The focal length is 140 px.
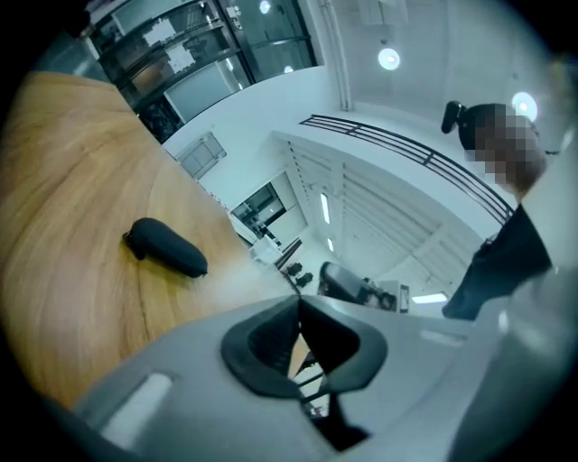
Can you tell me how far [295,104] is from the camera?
2.43 meters

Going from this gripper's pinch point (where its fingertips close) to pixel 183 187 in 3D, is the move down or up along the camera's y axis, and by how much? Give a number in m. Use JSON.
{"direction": "up", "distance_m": 0.235}

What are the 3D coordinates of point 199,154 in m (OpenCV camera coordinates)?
(-1.828, -1.443, 2.094)

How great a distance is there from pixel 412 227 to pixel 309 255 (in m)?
4.02

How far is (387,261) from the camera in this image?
8.450ft

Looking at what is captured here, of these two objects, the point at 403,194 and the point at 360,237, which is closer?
the point at 403,194

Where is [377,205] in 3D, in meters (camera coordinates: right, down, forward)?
(1.322, -0.405, 2.001)

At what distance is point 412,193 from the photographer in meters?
1.20

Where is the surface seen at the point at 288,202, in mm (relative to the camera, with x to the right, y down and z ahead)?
(-220, -929, 4504)

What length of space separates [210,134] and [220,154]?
43.3 cm

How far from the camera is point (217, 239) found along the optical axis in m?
0.47

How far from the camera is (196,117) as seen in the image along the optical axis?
5.569 feet

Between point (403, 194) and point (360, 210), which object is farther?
point (360, 210)

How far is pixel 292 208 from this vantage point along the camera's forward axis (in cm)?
468.8

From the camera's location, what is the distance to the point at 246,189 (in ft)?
10.31

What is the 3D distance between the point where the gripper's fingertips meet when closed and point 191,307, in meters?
0.21

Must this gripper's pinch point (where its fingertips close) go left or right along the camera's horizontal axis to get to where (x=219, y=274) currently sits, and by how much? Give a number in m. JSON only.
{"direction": "left", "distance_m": 0.212}

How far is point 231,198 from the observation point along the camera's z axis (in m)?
3.06

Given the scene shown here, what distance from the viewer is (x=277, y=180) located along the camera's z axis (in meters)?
3.80

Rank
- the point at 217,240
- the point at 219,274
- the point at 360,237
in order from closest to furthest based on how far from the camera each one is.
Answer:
1. the point at 219,274
2. the point at 217,240
3. the point at 360,237

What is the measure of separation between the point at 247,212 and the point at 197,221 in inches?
145.59

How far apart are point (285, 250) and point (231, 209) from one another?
281.6 centimetres

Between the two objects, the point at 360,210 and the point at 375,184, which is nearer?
the point at 375,184

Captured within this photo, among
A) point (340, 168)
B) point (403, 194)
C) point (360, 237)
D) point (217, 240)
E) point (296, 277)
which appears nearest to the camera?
point (217, 240)

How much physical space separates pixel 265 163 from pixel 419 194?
9.914 ft

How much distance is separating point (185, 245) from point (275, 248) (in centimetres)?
356.1

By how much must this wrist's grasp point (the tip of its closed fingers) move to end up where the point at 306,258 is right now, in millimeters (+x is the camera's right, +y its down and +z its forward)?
(445, 1067, 5201)
